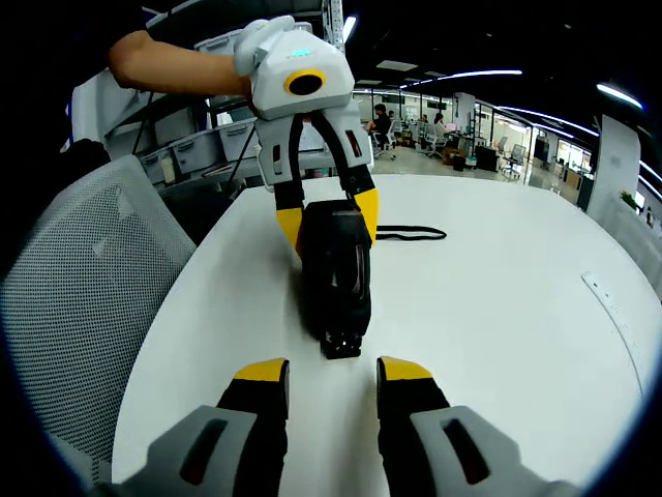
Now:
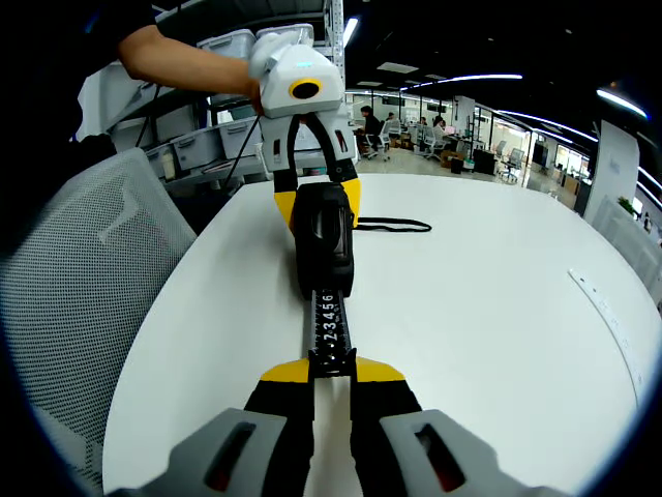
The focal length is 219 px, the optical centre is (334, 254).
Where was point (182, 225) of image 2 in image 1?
[181, 236]
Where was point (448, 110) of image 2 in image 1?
[448, 107]
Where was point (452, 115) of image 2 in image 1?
[453, 112]
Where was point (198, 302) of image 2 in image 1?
[199, 323]
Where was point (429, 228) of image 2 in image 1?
[444, 235]
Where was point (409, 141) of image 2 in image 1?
[410, 139]
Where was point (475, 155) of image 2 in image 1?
[477, 152]
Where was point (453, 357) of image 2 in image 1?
[472, 379]
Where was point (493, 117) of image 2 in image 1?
[494, 113]
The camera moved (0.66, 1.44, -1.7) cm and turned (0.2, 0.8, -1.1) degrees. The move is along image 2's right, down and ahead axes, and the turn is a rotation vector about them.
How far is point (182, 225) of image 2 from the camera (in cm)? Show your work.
Match in image 1: (181, 236)
Lens distortion: too large to triangulate
Depth ~ 28.6 cm
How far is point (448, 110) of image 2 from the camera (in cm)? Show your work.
Match in image 1: (448, 107)
Lens distortion: too large to triangulate
Depth ~ 453.3 cm
